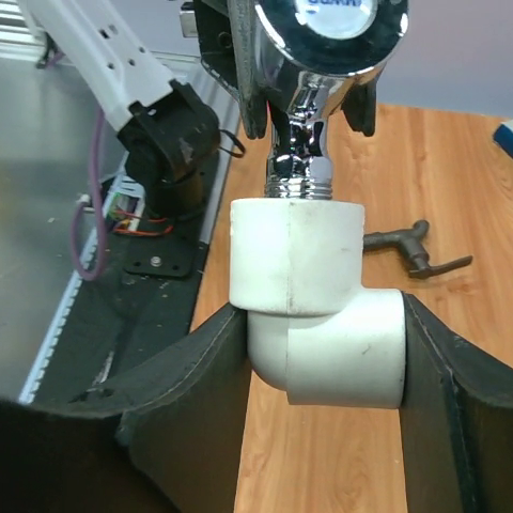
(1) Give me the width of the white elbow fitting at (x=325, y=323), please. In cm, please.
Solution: 4.5 cm
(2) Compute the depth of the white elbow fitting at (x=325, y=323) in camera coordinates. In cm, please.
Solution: 11.7 cm
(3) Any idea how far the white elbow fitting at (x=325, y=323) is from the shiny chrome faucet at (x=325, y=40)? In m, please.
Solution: 0.066 m
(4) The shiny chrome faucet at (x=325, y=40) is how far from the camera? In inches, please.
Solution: 3.3 in
